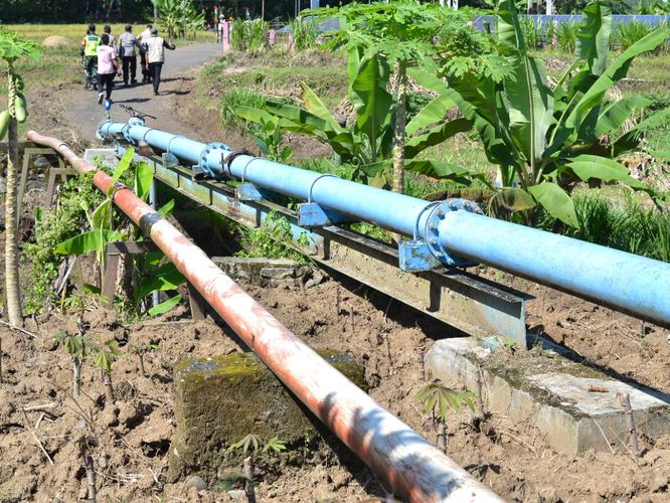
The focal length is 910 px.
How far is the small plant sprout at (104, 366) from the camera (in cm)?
435.4
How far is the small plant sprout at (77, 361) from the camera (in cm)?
433.6
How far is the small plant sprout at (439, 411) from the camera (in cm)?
312.5
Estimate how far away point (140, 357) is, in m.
4.877
